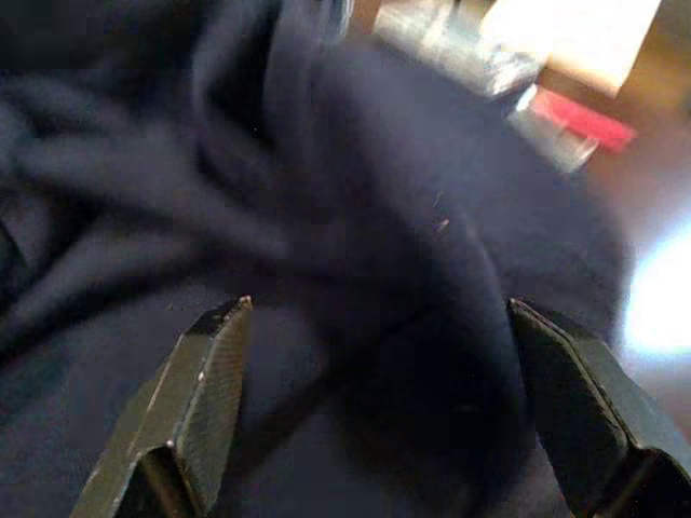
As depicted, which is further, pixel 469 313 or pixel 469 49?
pixel 469 49

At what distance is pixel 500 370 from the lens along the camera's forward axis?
0.325 ft

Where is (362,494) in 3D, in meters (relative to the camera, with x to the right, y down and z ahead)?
(0.004, 0.060, 0.109)

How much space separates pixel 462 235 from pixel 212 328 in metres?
0.06

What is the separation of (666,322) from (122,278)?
0.27 metres

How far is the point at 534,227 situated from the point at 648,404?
5.6 cm

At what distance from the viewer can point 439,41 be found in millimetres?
366

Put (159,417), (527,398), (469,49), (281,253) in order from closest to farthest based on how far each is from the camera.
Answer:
1. (159,417)
2. (527,398)
3. (281,253)
4. (469,49)

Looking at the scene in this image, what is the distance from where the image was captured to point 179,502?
7.3 centimetres

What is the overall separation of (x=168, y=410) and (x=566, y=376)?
2.76 inches

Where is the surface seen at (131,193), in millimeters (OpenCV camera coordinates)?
(-68, -19, 139)

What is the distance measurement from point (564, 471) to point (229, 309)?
0.242 feet

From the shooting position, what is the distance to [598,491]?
72 millimetres

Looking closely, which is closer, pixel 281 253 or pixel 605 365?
pixel 605 365

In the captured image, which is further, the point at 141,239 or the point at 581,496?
the point at 141,239

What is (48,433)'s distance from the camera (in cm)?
11.5

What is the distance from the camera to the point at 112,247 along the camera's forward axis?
140 mm

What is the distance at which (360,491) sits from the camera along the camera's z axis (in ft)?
0.36

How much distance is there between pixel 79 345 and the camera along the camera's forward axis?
131 mm

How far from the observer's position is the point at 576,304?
0.386 ft

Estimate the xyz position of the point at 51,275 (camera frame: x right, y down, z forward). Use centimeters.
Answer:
(-9.2, 0.7, 13.8)

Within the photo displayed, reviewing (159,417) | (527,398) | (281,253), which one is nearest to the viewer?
(159,417)

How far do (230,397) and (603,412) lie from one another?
0.219 feet
